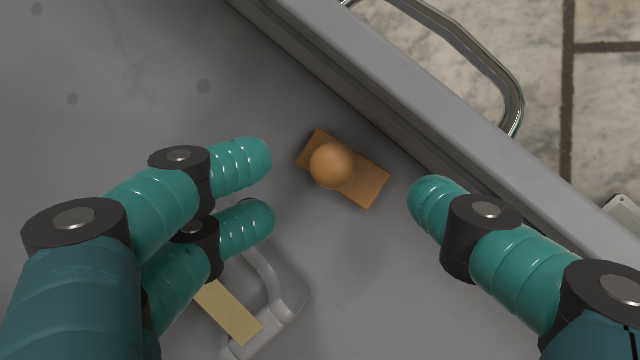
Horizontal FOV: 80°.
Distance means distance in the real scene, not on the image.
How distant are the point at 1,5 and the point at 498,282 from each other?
1.426ft

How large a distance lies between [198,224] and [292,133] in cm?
17.9

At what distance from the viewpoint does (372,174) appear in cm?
25.6

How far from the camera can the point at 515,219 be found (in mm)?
98

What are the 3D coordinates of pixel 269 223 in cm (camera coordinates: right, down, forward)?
(-1.7, 1.4, 12.8)

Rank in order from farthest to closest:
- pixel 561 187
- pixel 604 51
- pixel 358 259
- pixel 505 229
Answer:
pixel 604 51, pixel 358 259, pixel 561 187, pixel 505 229

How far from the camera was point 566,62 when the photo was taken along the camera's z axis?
0.937m

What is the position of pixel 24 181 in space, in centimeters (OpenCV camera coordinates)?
(-25.1, 0.1, 32.6)

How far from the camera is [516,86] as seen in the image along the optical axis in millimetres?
207

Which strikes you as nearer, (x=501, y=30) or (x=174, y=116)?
(x=174, y=116)

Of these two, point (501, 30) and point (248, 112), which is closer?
point (248, 112)

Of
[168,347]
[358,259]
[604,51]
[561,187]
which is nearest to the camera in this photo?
[561,187]

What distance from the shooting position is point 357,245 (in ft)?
0.909

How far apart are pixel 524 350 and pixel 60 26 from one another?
1.423ft

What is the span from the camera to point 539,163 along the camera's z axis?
0.508 feet

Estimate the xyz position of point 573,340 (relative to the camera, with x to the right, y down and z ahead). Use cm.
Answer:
(4.3, 2.7, 6.6)

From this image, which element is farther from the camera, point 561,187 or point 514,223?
point 561,187

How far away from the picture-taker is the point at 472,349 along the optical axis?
26.3 centimetres

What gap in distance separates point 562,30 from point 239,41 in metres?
0.954

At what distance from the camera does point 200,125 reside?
0.299m

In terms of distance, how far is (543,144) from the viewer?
0.944 m

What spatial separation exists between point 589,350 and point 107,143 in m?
0.336

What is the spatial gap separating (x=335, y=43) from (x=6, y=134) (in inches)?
12.60
